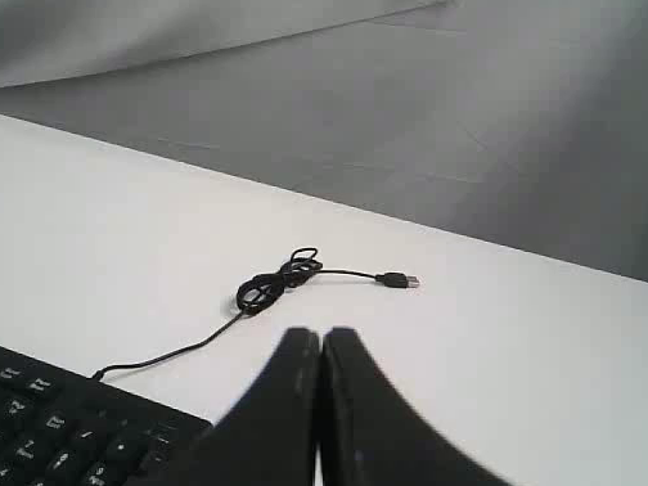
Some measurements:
Compute the norm of the vector from pixel <351, 53> to pixel <149, 261>.
(A) 19.6 cm
(B) 71.9 cm
(C) 46.6 cm
(D) 30.2 cm
Answer:
C
How far away from the viewer does pixel <612, 145> sit?
(A) 354.7 cm
(B) 732.9 cm
(C) 171.7 cm
(D) 83.1 cm
Answer:
D
Depth of pixel <149, 261> from the viewer?
(A) 105.1 cm
(B) 48.3 cm
(C) 497.8 cm
(D) 228.8 cm
Answer:
B
